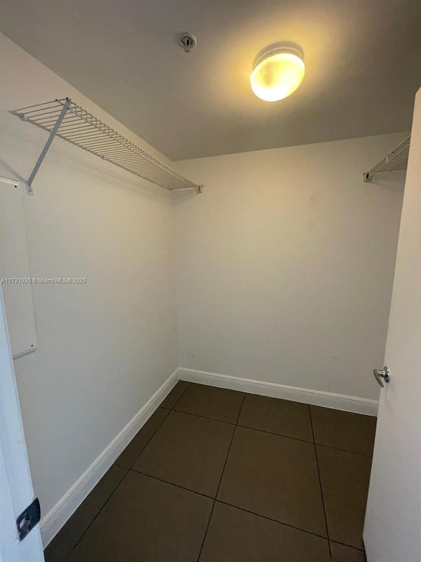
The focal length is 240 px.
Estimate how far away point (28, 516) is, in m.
0.511
